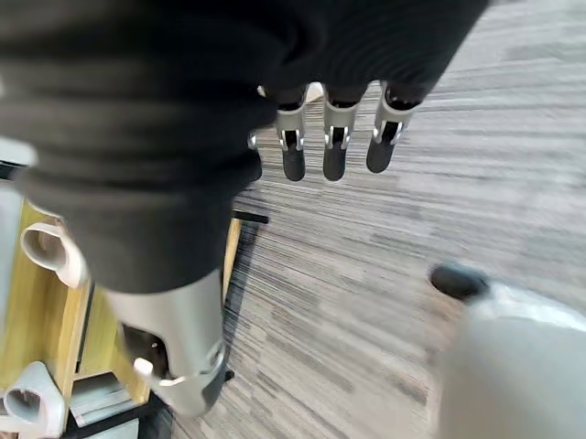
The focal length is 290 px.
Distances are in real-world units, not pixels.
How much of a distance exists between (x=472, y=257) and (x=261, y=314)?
0.58m

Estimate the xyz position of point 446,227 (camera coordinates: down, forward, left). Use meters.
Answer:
(-0.008, 0.595, -0.346)

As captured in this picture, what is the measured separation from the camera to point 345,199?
2.440 feet

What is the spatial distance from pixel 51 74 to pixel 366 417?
797 millimetres

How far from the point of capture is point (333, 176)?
7.08 inches

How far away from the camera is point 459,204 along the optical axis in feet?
1.92

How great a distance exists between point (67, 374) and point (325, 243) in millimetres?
648

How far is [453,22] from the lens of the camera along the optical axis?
0.06m

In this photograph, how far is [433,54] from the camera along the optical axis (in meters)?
0.07

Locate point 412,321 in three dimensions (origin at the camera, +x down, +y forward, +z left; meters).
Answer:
(0.194, 0.616, -0.286)

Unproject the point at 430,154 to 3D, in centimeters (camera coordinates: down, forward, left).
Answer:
(-16.8, 62.6, -33.0)

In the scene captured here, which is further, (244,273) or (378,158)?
(244,273)

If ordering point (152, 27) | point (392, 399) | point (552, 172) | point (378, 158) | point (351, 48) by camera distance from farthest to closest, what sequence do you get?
point (392, 399) > point (552, 172) > point (378, 158) > point (351, 48) > point (152, 27)

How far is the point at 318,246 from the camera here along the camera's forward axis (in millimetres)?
782

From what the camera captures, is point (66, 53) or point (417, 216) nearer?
point (66, 53)

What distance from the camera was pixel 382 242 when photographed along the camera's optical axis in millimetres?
674

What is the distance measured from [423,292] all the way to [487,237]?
0.16m

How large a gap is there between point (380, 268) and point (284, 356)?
14.96 inches

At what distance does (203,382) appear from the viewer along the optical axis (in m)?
0.07

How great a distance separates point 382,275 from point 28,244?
0.76 meters

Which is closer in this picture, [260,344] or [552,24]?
[552,24]

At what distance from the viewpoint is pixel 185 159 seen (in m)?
0.05

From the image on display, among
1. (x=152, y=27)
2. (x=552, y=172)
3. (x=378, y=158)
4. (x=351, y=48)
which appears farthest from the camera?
(x=552, y=172)
